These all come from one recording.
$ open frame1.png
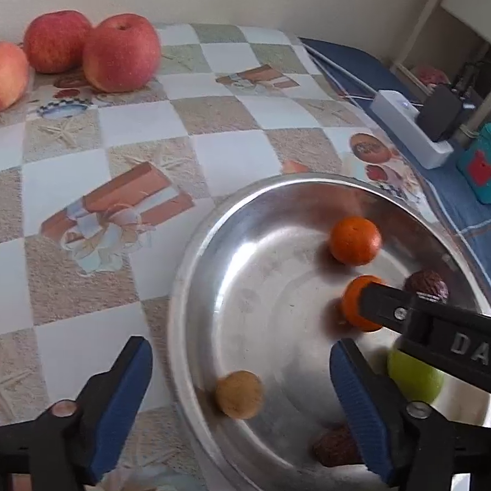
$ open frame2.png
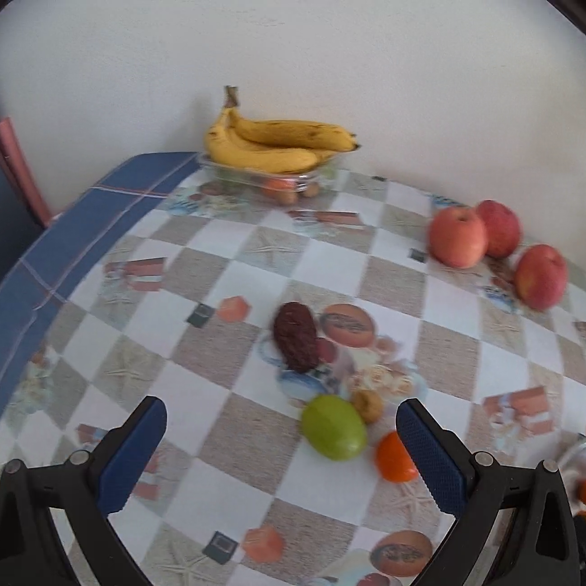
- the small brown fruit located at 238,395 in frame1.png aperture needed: 1 in
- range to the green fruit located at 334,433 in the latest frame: 6 in
